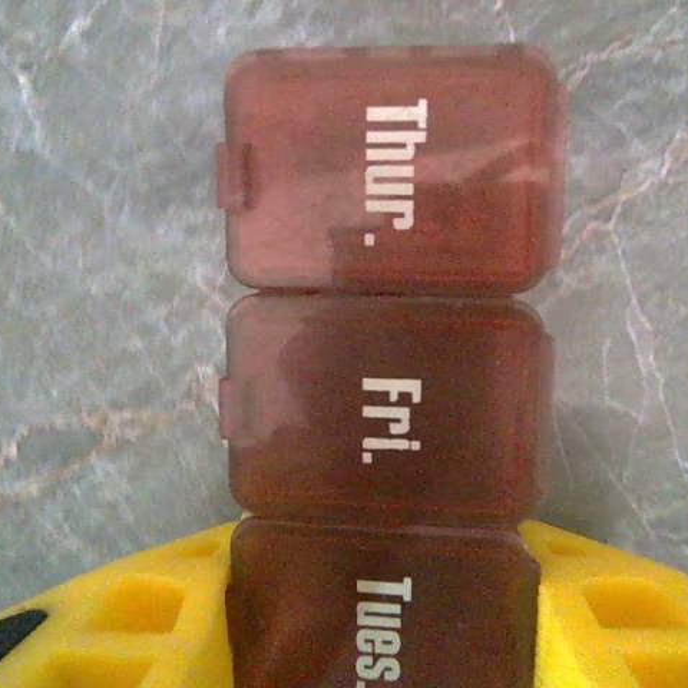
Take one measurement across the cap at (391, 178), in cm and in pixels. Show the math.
Physical span ≈ 2.8 cm
Opposite edges: (391, 48), (391, 293)
Span in the image = 293 - 48 = 245 px
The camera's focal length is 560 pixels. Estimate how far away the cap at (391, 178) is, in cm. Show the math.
Distance from the camera = focal length * physical span / span in the image = 560 * 2.8 / 245 = 6.4 cm
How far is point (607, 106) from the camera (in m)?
0.085
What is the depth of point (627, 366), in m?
0.090
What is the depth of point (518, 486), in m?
0.067
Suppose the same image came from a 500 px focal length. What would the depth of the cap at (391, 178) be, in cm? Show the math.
Distance from the camera = focal length * physical span / span in the image = 500 * 2.8 / 245 = 5.7 cm
